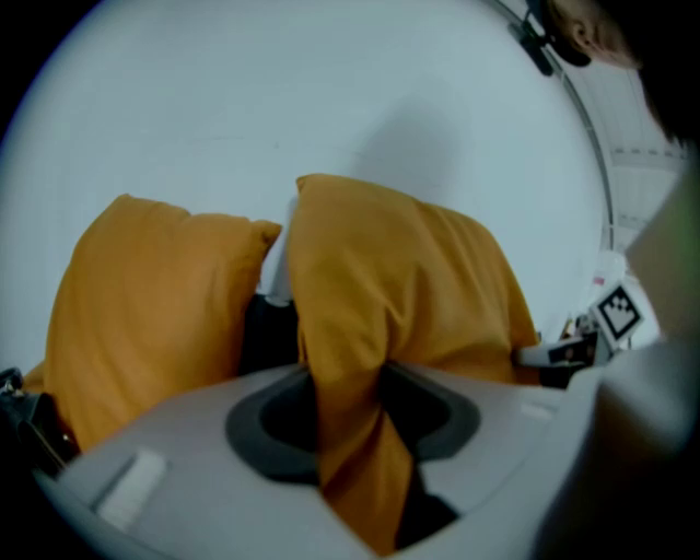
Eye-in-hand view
[request] Which is at a greater distance from the camera, point (229, 290) or point (231, 196)? Reply in plain English.
[reply] Point (231, 196) is the farther one.
[request] Tell me: point (470, 195) or point (457, 220), which is nearer the camera? Reply in plain English.
[reply] Point (457, 220).
[request] what's the real distance point (470, 195) to point (231, 196)
Reply in plain English.
[reply] Approximately 49.5 centimeters.
